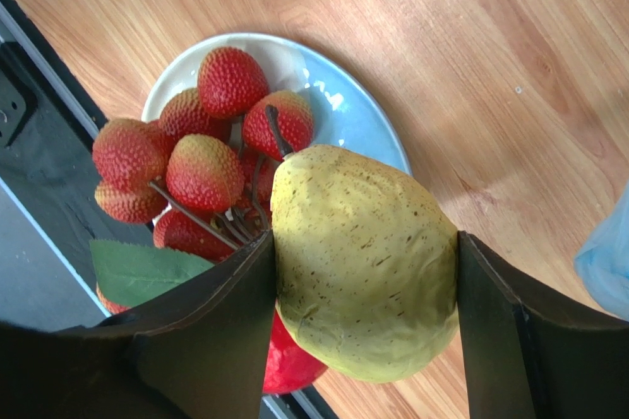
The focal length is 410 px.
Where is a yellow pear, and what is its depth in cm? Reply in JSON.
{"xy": [360, 248], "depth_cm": 12.4}
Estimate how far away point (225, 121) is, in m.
0.233
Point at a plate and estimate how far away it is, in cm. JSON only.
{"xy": [347, 106], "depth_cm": 22.9}
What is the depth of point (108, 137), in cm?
20.6
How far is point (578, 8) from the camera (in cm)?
18.2
